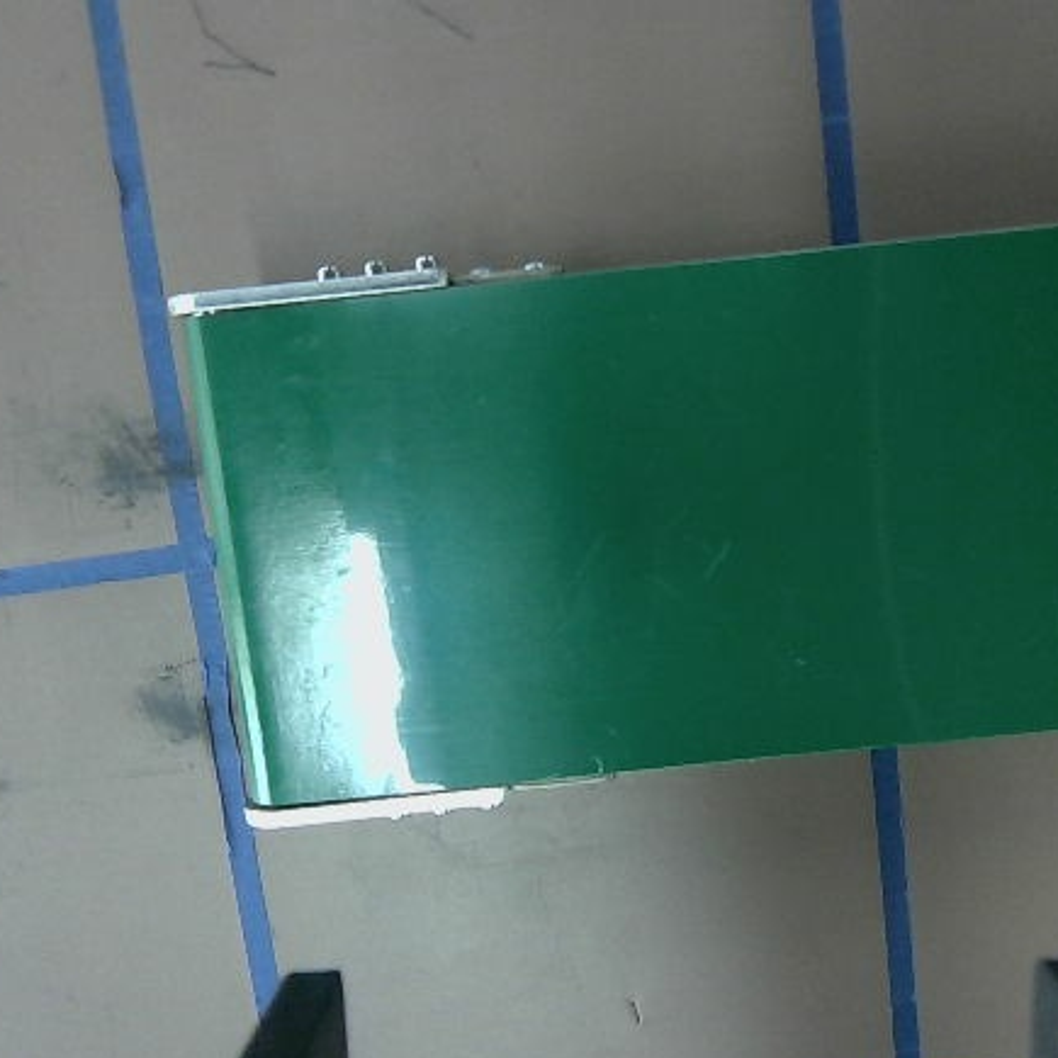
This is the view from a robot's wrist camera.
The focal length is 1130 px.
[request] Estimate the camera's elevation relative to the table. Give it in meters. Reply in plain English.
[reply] The lens's height over the table is 0.403 m.
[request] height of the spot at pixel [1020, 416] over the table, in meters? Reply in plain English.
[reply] Relative to the table, the height of the spot at pixel [1020, 416] is 0.067 m.
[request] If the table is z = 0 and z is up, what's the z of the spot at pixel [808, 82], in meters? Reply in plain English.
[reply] Measured up from the table, the spot at pixel [808, 82] is at 0.000 m.
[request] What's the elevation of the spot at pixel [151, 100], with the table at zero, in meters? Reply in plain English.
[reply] Measured up from the table, the spot at pixel [151, 100] is at 0.000 m.
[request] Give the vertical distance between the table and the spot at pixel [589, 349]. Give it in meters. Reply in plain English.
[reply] The spot at pixel [589, 349] is 0.068 m above the table.
